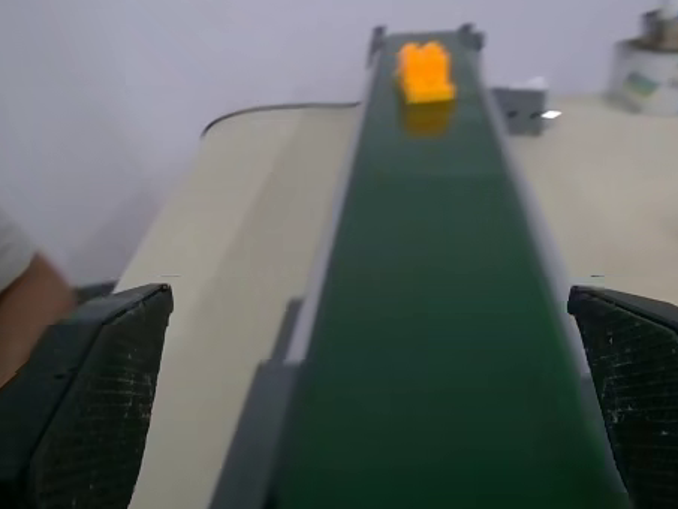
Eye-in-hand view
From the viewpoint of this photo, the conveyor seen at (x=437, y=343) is 15.8 cm away.
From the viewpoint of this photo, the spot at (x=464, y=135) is 31.4 cm away.
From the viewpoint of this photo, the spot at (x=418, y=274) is 19.3 cm away.
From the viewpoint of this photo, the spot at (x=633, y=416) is 8.7 cm away.
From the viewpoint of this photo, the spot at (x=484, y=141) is 30.4 cm away.
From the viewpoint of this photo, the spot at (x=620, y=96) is 58.7 cm away.
